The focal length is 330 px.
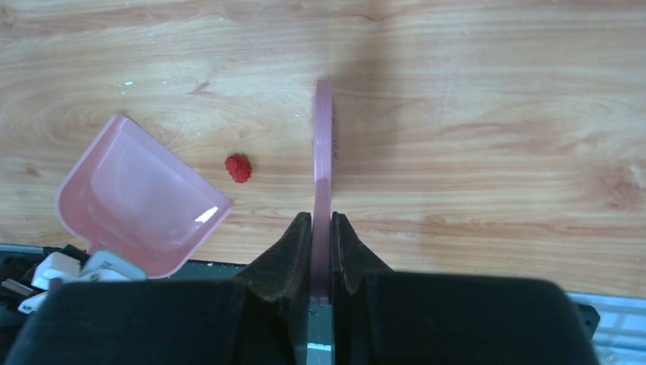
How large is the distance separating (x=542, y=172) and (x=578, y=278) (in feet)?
0.397

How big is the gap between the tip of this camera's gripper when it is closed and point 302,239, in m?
0.042

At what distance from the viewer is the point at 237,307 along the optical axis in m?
0.041

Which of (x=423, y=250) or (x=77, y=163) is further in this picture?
(x=77, y=163)

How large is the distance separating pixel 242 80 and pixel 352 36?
0.326ft

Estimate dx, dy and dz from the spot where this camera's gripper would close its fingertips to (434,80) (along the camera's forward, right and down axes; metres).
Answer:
(0.100, 0.094, -0.095)

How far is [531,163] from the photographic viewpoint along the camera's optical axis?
0.263m

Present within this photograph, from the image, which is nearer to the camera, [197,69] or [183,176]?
[197,69]

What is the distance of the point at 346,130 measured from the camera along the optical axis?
28.2cm

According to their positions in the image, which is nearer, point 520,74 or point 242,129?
point 520,74

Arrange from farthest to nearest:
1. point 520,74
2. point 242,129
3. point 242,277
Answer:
point 242,129, point 520,74, point 242,277

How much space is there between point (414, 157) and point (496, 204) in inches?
3.30

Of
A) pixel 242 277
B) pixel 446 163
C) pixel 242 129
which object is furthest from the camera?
pixel 242 129

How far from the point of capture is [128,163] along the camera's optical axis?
34.6 centimetres

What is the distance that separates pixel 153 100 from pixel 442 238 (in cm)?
30.5

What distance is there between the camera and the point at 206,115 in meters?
0.302

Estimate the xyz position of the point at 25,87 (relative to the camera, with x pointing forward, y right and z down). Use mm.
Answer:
(330, -300, -95)

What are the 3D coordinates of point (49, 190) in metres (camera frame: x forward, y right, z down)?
(0.393, -0.329, 0.012)

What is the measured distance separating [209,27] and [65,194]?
22.8 cm

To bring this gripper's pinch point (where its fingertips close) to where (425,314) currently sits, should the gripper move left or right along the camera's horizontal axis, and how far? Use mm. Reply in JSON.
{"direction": "right", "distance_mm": 16}

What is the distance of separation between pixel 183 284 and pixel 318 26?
251 millimetres

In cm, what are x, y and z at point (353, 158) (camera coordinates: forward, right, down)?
(29.3, 3.0, -2.0)

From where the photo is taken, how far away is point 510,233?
0.295 meters

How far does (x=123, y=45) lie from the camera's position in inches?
11.31

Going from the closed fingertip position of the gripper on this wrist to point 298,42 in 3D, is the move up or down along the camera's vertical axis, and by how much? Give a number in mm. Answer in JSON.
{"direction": "up", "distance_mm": 127}

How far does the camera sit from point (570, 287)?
30.7cm

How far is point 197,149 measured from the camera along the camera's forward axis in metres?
0.322
